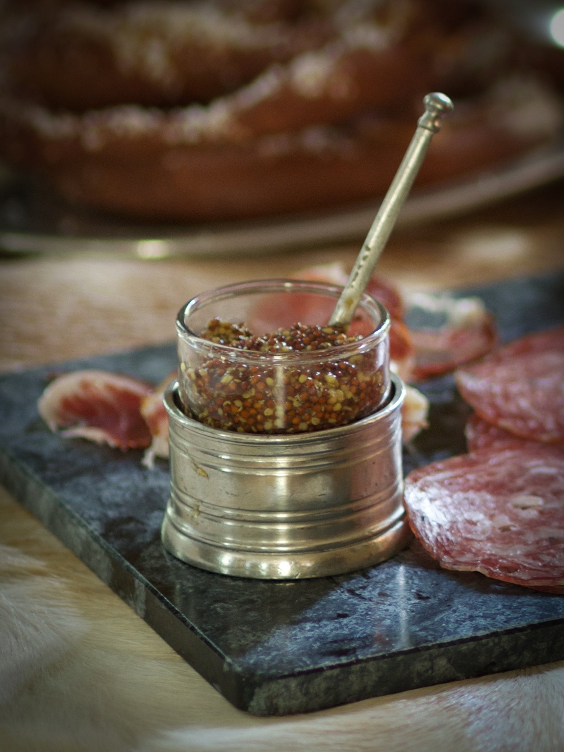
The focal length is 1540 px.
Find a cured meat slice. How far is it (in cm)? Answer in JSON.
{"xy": [98, 407], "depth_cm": 50.0}
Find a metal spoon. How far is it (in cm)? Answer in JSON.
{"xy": [389, 207], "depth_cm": 41.8}
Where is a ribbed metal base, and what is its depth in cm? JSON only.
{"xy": [286, 496], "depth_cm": 40.5}
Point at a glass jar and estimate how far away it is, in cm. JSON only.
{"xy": [287, 368], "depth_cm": 39.9}
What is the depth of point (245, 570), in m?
0.41
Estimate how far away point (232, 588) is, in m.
0.41
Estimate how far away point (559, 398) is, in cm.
48.9
